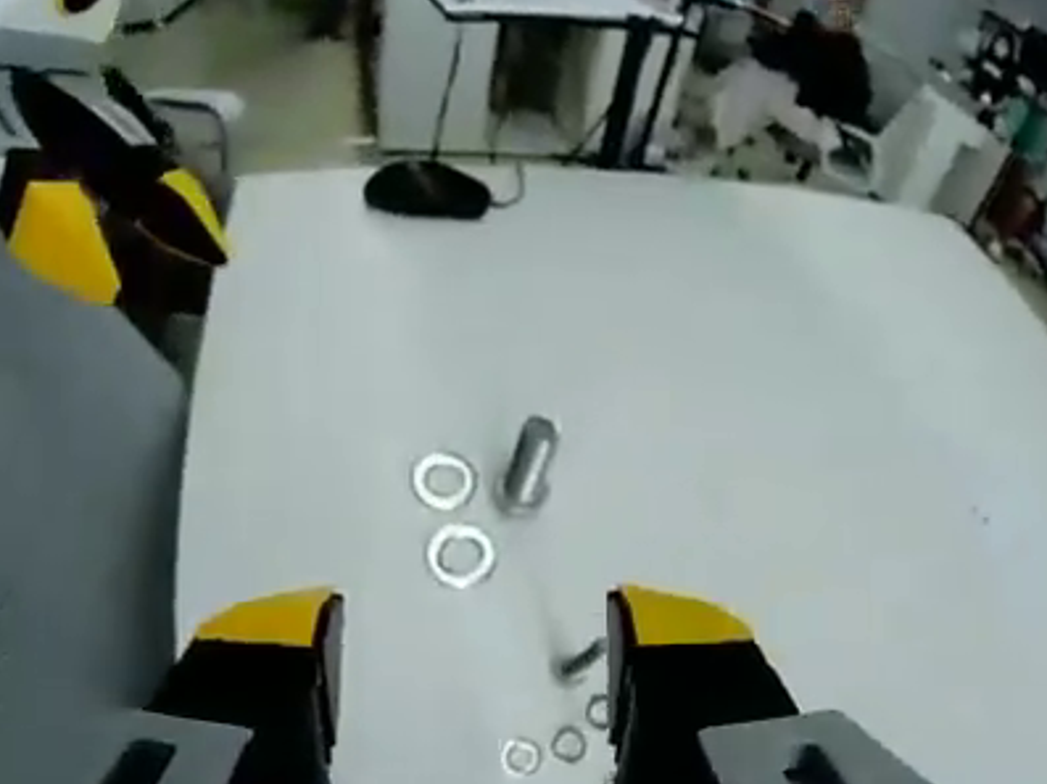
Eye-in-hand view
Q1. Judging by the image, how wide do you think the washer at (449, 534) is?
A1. 3 centimeters

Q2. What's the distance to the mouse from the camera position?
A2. 47 centimeters

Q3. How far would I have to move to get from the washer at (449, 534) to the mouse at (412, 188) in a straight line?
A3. 30 centimeters

